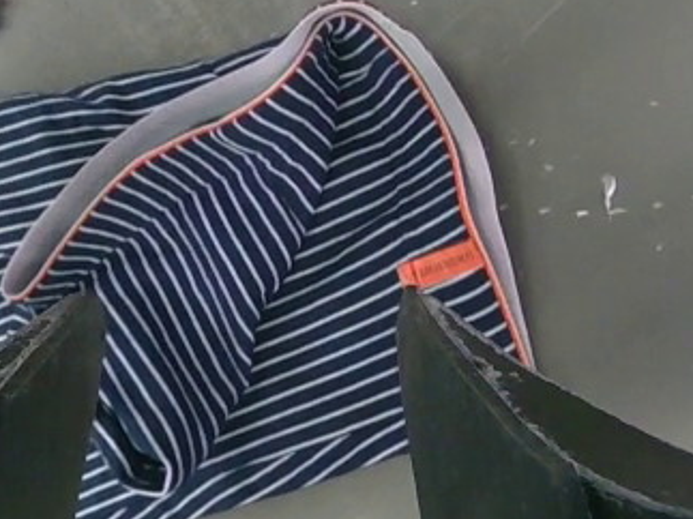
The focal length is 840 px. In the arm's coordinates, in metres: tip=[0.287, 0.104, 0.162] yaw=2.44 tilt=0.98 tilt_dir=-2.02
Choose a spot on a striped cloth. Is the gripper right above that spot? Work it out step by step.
Striped cloth: pixel (243, 247)
Spot straight below the gripper: (400, 284)
Gap right in the image ≈ -0.053 m
Gap up in the image ≈ 0.012 m
Image right, in the arm's axes = (cos(yaw), sin(yaw)) = (cos(2.44), sin(2.44)) = (-0.764, 0.645)
Image up, in the arm's axes = (-sin(yaw), cos(yaw)) = (-0.645, -0.764)
Move = gap right × image right + gap up × image up = -0.053 × (-0.764, 0.645) + 0.012 × (-0.645, -0.764) = (0.033, -0.043) m
Target = tip + move = (0.287, 0.104) + (0.033, -0.043) = (0.320, 0.061) m
Length of the move = √(0.033² + (-0.043)²) = 0.054 m
Lined up (within 0.02 m)? 0.054 ≥ 0.02, so no
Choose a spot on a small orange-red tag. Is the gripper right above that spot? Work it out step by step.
Small orange-red tag: pixel (438, 267)
Spot straight below the gripper: (400, 284)
Gap right in the image ≈ 0.015 m
Gap up in the image ≈ 0.006 m
Image right, in the arm's axes = (cos(yaw), sin(yaw)) = (cos(2.44), sin(2.44)) = (-0.764, 0.645)
Image up, in the arm's axes = (-sin(yaw), cos(yaw)) = (-0.645, -0.764)
Move = gap right × image right + gap up × image up = 0.015 × (-0.764, 0.645) + 0.006 × (-0.645, -0.764) = (-0.015, 0.005) m
Target = tip + move = (0.287, 0.104) + (-0.015, 0.005) = (0.272, 0.109) m
Length of the move = √((-0.015)² + 0.005²) = 0.016 m
Lined up (within 0.02 m)? 0.016 < 0.02, so yes
